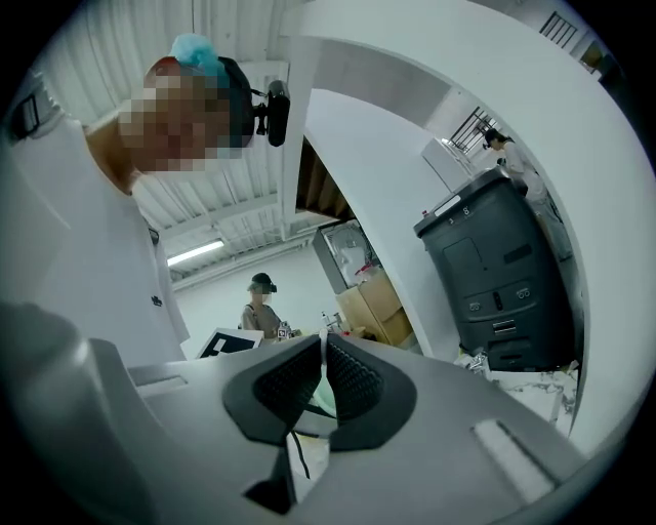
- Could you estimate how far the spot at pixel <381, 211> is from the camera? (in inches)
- 38.7 in
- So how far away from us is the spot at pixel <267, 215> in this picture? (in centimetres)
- 252.3 cm
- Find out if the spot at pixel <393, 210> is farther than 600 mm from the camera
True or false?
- true
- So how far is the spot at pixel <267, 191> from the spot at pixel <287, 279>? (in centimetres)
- 195.0 cm
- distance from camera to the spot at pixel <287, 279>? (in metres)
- 3.371 m
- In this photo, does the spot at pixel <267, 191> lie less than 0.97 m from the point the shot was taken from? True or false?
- false
